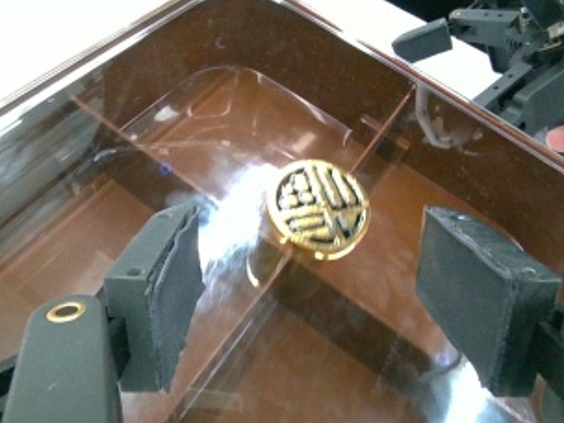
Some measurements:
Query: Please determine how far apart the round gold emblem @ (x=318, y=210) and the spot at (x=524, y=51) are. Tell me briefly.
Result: Straight line: 191 mm.
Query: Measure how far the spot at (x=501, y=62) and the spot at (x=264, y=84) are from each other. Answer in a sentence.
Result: That's roughly 160 mm.
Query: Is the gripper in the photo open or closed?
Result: The gripper is open, with a wide gap between its two dark jaws.
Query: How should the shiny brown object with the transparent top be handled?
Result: It should be handled gently and kept away from abrasive materials, so that its glossy surface is not scratched.
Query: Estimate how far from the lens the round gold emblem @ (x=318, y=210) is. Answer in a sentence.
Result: Its depth is about 121 mm.
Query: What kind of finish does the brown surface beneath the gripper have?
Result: Glossy and reflective, with bright glare
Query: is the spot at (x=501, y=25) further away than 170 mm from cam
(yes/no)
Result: yes
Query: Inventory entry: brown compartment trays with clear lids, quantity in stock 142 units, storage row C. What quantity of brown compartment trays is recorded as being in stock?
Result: The recorded quantity in stock is 142 units.
